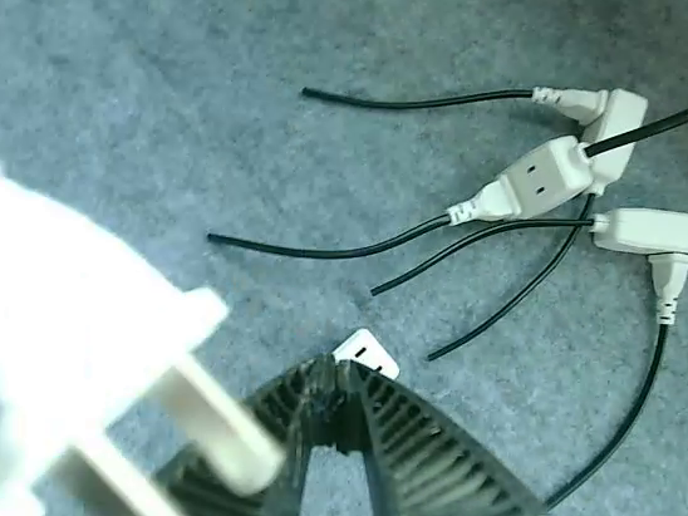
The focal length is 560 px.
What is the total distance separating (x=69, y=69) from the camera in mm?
309

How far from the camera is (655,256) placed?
304 mm

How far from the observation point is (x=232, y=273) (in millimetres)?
297

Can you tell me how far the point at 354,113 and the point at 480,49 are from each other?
0.09 meters

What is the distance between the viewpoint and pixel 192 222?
30.0cm

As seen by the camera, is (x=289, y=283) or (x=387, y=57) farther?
(x=387, y=57)

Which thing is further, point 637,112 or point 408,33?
point 408,33

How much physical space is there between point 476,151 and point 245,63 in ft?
0.45

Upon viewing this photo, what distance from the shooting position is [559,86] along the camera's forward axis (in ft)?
1.08

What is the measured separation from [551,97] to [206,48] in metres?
0.19

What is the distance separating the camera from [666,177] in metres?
0.33

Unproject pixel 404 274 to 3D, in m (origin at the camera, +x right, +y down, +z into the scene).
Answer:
(0.031, 0.008, 0.289)

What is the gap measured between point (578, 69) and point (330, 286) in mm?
198

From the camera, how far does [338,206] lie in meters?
0.31

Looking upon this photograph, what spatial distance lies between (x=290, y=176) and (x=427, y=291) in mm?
97

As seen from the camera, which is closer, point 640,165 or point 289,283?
point 289,283

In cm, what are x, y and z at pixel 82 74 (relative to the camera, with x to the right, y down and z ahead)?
(-13.8, -9.7, 30.9)

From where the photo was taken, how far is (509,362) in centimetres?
29.9

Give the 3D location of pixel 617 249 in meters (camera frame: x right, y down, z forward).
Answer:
(0.151, -0.005, 0.306)

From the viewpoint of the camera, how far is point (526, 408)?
0.970 ft

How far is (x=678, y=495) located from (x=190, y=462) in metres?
0.30
